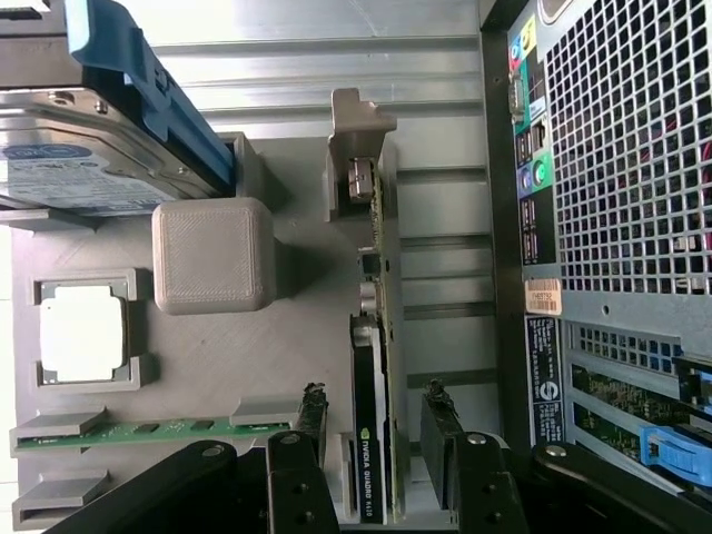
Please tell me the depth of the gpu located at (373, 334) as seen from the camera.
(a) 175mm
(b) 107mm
(a)
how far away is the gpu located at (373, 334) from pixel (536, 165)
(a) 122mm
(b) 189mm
(a)
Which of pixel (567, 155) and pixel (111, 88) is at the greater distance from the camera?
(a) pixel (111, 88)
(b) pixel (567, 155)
(b)
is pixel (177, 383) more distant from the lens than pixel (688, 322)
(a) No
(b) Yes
(b)
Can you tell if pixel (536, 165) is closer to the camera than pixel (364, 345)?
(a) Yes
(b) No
(b)
